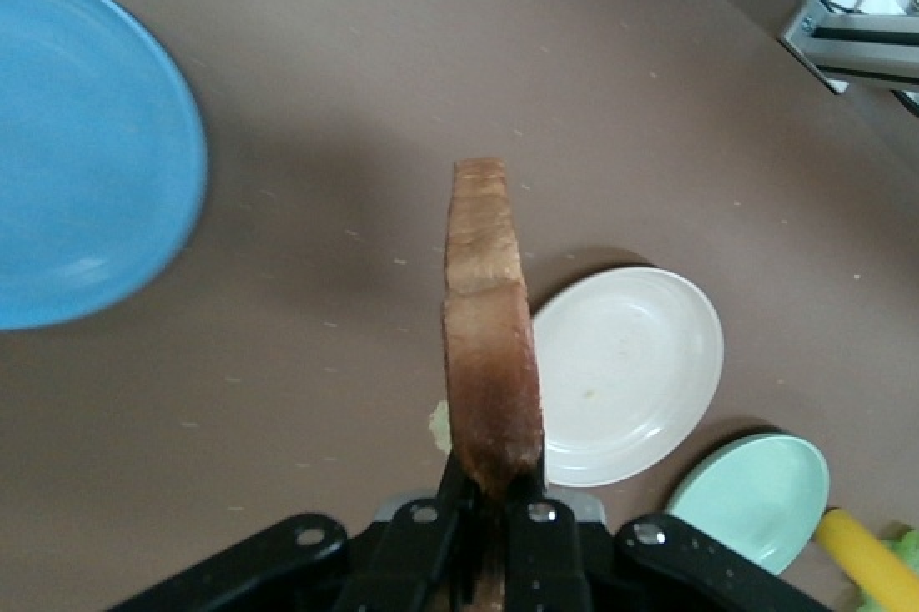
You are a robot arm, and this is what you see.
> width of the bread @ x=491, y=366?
Approximately 19 mm
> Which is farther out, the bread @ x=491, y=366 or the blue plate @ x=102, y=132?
The blue plate
